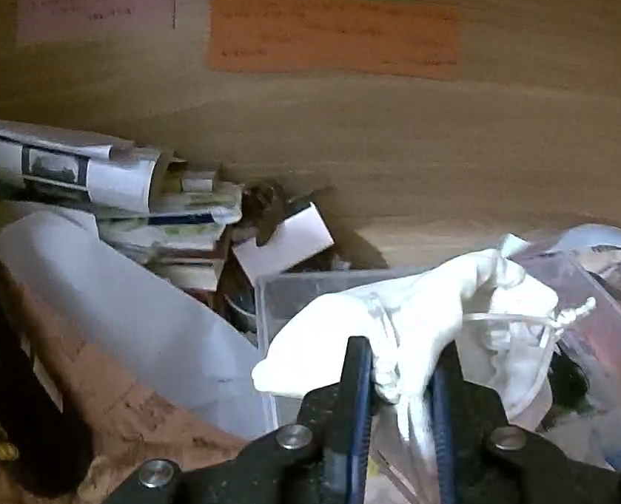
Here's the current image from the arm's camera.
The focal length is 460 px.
<question>Distance between point (60, 24) and point (252, 67) please
Answer in centimetres.</question>
<answer>17.3 cm</answer>
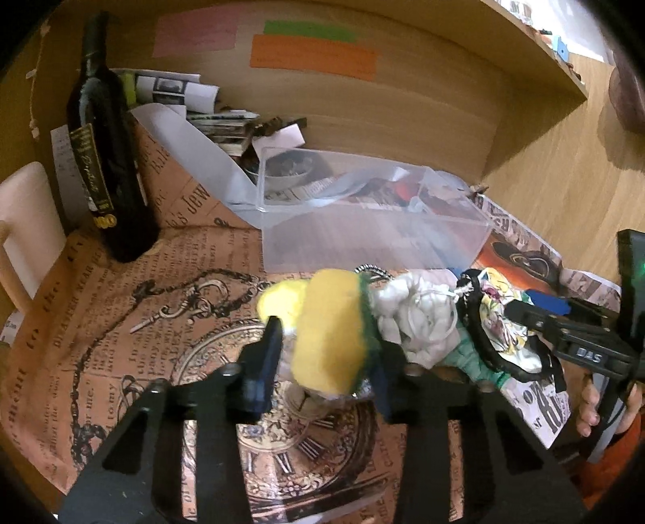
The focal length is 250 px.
<question>Distance between point (225, 337) and point (291, 260) please
Answer in centimetres.</question>
<answer>9.0 cm</answer>
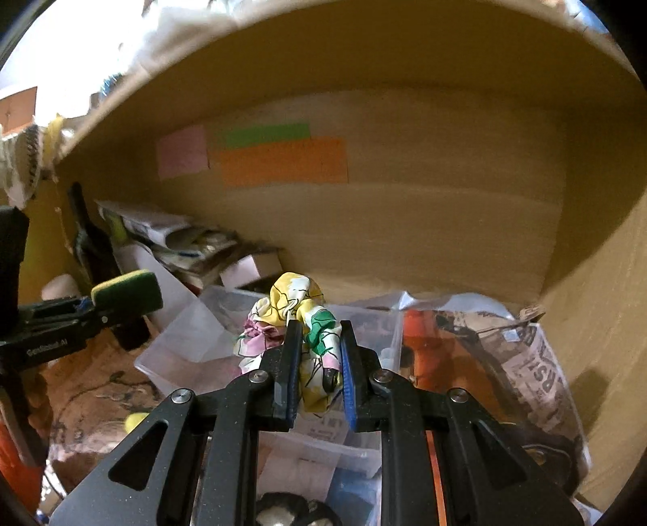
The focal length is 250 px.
<question>Distance between point (395, 133) and point (409, 227) please
Answer in centimetres.</question>
<answer>12.4 cm</answer>
